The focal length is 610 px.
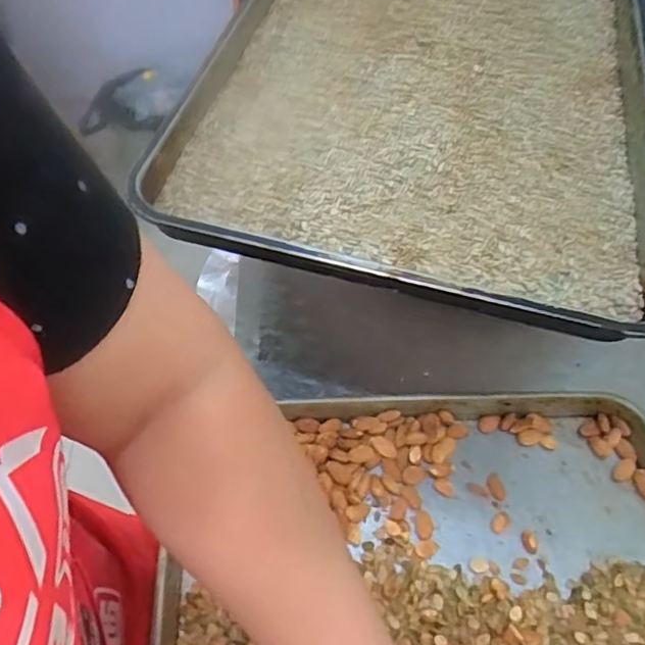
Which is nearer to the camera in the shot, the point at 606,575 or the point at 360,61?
the point at 606,575

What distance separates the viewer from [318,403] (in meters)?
0.520

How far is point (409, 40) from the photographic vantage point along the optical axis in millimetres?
629

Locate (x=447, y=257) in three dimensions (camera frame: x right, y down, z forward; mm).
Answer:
(95, -50, 462)

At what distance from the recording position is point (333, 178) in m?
0.501

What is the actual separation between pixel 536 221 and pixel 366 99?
200 millimetres

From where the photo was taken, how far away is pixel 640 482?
517 millimetres

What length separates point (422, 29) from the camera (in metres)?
0.640

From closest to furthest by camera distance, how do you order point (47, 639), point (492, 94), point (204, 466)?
point (47, 639)
point (204, 466)
point (492, 94)

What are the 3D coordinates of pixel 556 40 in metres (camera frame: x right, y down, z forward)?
(0.258, -0.311, 0.660)

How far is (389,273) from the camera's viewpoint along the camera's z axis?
405mm

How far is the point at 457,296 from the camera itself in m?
0.405

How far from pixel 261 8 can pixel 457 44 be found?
20.8 cm

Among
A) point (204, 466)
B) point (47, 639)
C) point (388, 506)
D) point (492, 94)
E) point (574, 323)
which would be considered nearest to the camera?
point (47, 639)

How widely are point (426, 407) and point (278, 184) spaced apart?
0.744 ft

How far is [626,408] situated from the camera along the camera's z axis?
0.539 m

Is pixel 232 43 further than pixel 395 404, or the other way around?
pixel 232 43

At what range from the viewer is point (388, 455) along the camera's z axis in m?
0.511

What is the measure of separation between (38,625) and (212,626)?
10.46 inches

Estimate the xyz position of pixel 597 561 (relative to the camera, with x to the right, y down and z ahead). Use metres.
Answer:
(0.212, 0.184, 0.483)

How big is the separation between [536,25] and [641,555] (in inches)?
21.74

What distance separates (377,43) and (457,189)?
216mm

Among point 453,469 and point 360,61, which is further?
point 360,61
